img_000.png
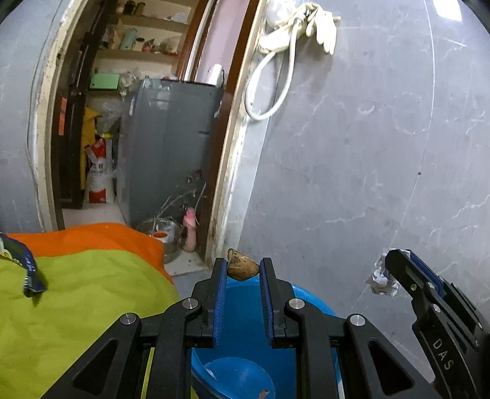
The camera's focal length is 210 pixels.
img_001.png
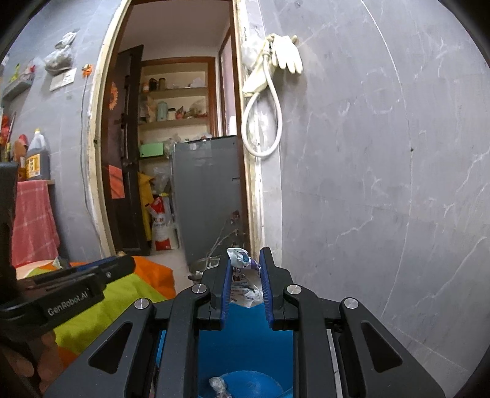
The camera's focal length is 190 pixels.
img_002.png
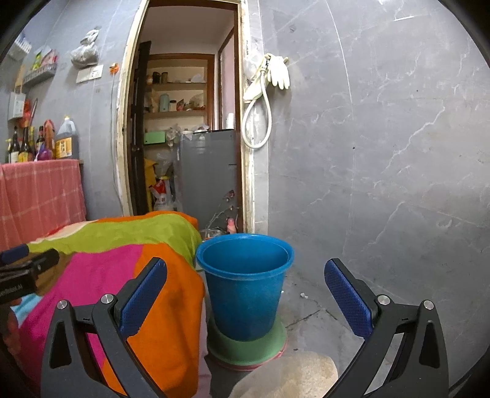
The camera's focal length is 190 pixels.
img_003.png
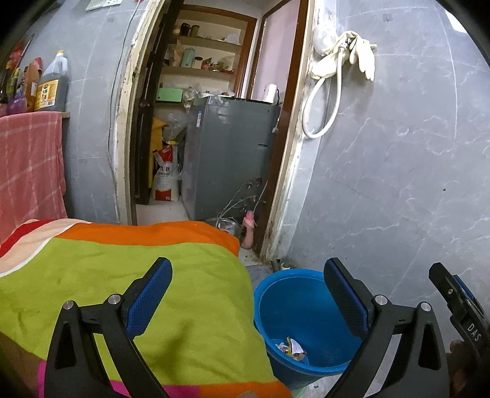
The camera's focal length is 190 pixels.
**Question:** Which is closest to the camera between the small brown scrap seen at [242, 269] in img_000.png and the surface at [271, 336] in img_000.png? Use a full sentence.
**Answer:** Depth-wise, of the small brown scrap seen at [242, 269] in img_000.png and the surface at [271, 336] in img_000.png, the nearer is the surface at [271, 336] in img_000.png.

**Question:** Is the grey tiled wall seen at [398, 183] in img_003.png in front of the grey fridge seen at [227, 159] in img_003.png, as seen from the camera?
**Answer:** Yes

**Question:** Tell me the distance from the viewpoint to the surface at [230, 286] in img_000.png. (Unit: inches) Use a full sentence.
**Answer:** The surface at [230, 286] in img_000.png has a depth from the camera of 13.4 inches.

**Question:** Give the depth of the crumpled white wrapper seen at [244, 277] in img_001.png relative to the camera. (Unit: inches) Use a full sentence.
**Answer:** The range from the camera to the crumpled white wrapper seen at [244, 277] in img_001.png is 4.7 inches.

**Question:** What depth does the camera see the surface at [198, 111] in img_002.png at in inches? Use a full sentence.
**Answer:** The estimated depth of the surface at [198, 111] in img_002.png from the camera is 79.8 inches.

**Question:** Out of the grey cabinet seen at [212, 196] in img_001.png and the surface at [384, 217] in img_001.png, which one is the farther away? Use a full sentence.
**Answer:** Out of the grey cabinet seen at [212, 196] in img_001.png and the surface at [384, 217] in img_001.png, the one further from the camera is the grey cabinet seen at [212, 196] in img_001.png.

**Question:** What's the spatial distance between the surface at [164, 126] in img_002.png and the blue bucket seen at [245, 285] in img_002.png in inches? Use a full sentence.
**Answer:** distance from the surface at [164, 126] in img_002.png to the blue bucket seen at [245, 285] in img_002.png is roughly 83.0 inches

